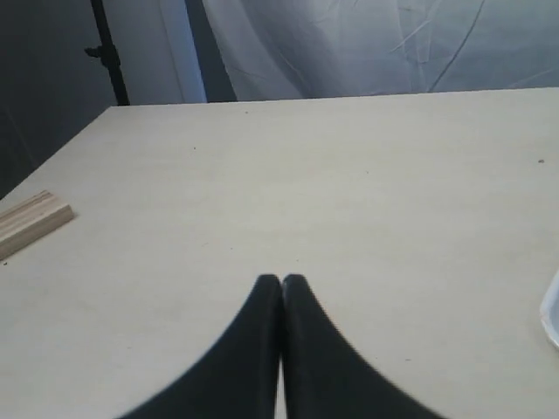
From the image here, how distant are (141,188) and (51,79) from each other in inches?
26.47

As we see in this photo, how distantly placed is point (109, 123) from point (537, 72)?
70.3 cm

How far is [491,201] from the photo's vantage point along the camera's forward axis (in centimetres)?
41.1

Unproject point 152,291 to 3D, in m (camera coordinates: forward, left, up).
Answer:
(0.359, 0.105, -0.085)

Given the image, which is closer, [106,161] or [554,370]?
[554,370]

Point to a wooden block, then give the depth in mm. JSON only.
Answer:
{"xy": [31, 221], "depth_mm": 432}

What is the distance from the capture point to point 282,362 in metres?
0.095

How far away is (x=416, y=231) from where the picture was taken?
0.387 meters

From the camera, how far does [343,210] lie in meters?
0.422

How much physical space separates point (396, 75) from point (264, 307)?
0.751 meters

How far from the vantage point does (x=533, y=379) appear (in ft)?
0.872

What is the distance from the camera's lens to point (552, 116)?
0.537 metres

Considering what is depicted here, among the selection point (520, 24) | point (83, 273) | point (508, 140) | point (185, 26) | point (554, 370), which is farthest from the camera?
point (185, 26)

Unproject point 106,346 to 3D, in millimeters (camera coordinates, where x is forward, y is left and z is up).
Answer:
(319, 126, -115)

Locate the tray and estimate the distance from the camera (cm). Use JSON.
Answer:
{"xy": [552, 307], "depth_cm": 29.4}

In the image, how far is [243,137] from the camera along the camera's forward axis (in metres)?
0.579

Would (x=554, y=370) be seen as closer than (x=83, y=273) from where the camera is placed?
Yes

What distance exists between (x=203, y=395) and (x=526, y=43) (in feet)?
2.665

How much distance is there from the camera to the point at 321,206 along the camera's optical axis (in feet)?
1.417
